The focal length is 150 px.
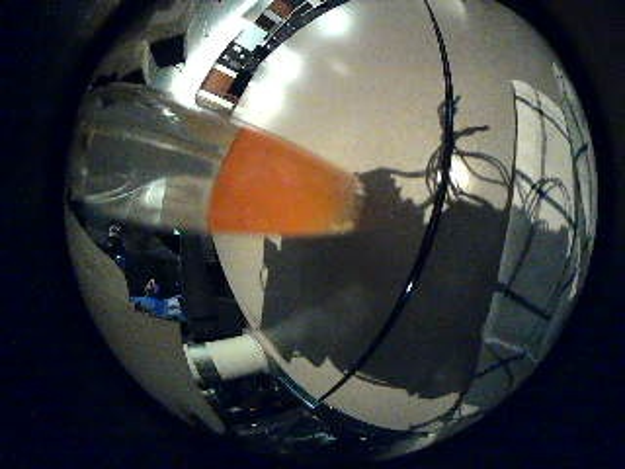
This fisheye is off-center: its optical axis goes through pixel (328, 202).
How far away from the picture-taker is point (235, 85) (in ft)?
5.292

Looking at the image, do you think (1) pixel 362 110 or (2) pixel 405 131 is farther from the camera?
(1) pixel 362 110

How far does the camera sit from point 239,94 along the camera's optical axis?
1.746 m

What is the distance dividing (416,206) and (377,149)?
4.5cm

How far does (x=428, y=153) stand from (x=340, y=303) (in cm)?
11.0

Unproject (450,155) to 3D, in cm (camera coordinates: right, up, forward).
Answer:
(6.3, 2.2, 6.6)

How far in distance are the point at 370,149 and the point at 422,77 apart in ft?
0.245

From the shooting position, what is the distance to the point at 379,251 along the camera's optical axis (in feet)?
0.265

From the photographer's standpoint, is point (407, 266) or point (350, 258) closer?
point (407, 266)

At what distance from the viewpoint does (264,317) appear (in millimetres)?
137

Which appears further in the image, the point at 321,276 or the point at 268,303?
the point at 268,303

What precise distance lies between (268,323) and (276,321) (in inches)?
0.89

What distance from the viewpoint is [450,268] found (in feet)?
0.189

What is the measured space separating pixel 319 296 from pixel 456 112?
0.157m

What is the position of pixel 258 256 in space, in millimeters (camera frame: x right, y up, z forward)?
(-92, -74, 162)

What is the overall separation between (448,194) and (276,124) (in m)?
0.233

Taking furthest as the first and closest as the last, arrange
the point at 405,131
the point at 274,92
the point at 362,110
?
the point at 274,92, the point at 362,110, the point at 405,131

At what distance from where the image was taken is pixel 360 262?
0.086 meters

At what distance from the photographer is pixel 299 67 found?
0.740ft

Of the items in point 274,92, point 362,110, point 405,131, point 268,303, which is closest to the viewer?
point 405,131

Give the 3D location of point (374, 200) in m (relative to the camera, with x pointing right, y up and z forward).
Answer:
(0.025, -0.002, 0.090)

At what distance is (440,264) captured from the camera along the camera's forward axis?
0.201ft

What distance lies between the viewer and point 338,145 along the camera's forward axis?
0.117 m
